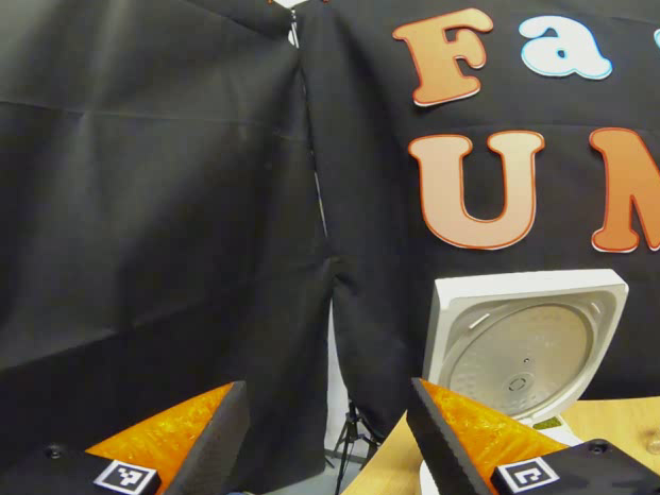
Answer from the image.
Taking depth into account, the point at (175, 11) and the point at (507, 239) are 98.5 centimeters apart.
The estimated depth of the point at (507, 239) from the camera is 71.5 centimeters.
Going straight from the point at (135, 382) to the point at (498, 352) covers 56.4 centimeters.
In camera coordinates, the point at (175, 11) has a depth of 53.7 centimeters.
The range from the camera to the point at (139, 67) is 48.1 centimeters.
